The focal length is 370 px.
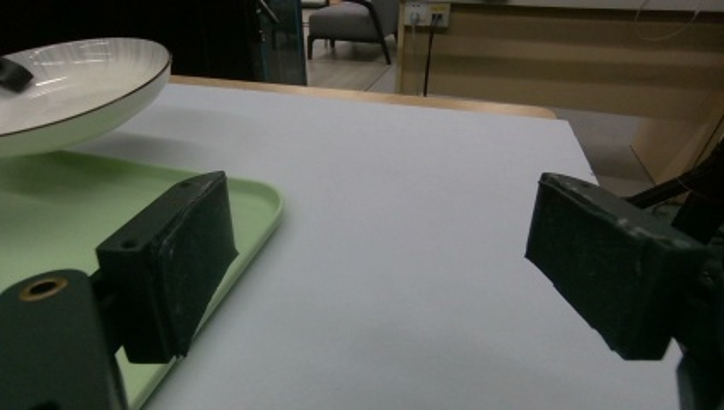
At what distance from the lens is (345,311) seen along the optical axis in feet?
0.630

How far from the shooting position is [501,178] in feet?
0.984

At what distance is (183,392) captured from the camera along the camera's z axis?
157 mm

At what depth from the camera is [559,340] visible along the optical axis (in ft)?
0.572

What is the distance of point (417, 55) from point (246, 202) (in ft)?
4.293

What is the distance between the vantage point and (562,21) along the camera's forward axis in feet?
4.028

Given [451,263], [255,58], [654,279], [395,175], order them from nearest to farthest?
[654,279] → [451,263] → [395,175] → [255,58]

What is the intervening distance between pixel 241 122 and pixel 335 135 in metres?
0.113

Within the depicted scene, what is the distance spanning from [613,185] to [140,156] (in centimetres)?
179.7

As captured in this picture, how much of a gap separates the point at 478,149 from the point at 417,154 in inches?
2.31

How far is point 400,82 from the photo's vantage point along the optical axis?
148.2 centimetres

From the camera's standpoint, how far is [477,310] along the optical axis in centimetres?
19.1

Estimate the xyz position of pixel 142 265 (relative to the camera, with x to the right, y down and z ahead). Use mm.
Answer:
(-40, 11, 67)

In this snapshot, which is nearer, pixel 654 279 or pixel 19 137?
pixel 654 279

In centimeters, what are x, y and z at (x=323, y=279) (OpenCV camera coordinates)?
(-2.1, 4.3, 21.1)

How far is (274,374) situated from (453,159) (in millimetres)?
234

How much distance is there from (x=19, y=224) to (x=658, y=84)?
166.3cm

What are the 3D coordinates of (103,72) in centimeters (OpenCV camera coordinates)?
(-24.2, -12.4, 34.6)

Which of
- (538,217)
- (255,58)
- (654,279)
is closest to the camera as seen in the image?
(654,279)

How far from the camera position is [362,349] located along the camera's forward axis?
17.3 cm

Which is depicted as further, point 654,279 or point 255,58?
point 255,58

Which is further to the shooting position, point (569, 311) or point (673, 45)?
point (673, 45)

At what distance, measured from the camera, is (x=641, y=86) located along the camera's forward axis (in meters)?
1.278
